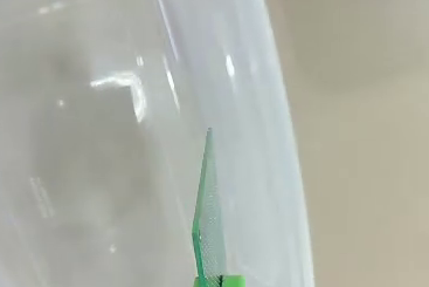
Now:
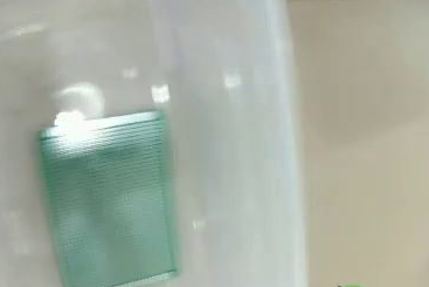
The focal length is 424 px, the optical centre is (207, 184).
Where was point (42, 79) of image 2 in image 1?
[53, 56]
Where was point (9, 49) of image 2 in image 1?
[21, 32]
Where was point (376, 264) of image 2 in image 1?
[393, 226]
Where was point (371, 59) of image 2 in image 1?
[373, 22]
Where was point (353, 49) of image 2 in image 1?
[354, 13]
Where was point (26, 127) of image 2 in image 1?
[40, 101]
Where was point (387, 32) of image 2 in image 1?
out of view
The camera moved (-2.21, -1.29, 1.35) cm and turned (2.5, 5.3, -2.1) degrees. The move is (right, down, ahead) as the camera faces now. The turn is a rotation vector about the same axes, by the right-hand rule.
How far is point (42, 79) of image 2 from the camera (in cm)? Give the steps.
Same point in image 1: (53, 56)
Lens distortion: too large to triangulate
Depth ~ 23.7 cm
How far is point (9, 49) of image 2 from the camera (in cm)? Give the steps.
Same point in image 1: (21, 32)
Lens distortion: too large to triangulate
Depth ~ 22.5 cm
